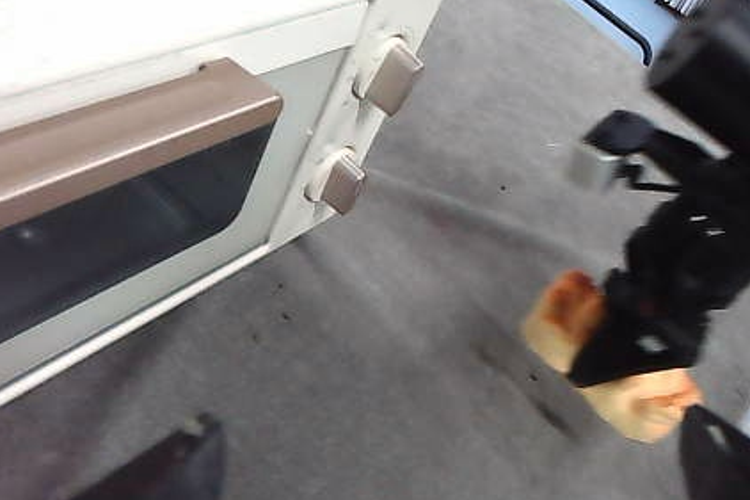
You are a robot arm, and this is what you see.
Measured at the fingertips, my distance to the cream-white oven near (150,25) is 19.0 cm.
